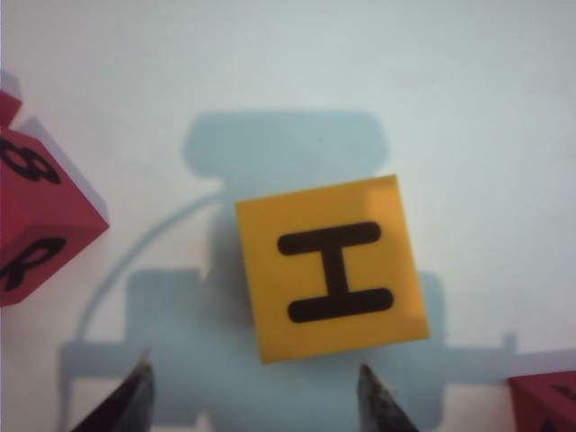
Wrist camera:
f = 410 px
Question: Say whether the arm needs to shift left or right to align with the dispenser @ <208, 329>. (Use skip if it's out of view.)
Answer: skip

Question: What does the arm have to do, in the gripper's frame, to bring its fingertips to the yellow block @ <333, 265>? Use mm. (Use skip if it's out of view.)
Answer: right: 20mm, up: 6mm and forward: 34mm

